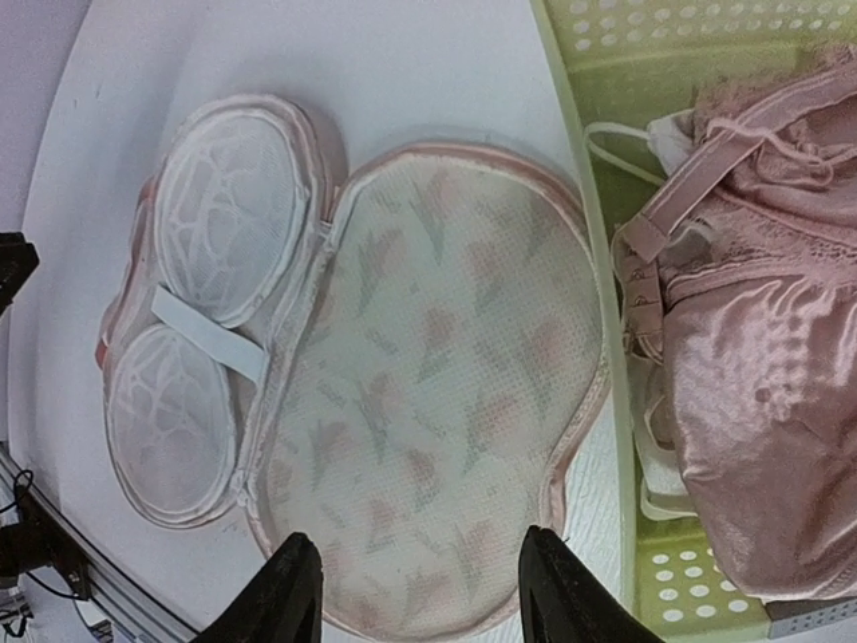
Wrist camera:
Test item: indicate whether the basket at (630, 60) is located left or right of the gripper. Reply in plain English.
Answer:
Relative to the gripper, the basket at (630, 60) is on the right.
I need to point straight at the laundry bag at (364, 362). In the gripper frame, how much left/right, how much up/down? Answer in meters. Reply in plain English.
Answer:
Aligning the claw with the laundry bag at (364, 362) in gripper coordinates takes 0.032 m left and 0.050 m down.
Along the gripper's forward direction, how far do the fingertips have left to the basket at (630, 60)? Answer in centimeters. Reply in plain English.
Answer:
Along the tool axis, the basket at (630, 60) sits beyond the tool tip by 19.1 cm.
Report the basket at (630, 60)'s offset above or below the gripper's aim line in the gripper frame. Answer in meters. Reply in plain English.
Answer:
For the arm to point straight at the basket at (630, 60), its up/down shift in gripper coordinates is 0.126 m up.
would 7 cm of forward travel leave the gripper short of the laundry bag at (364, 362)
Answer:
yes
